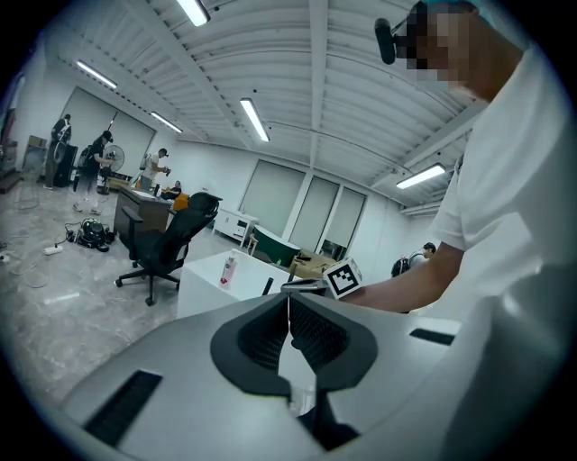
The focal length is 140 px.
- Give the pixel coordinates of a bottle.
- (229, 269)
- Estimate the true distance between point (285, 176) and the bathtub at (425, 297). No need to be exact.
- I can't tell, because I don't see any bathtub.
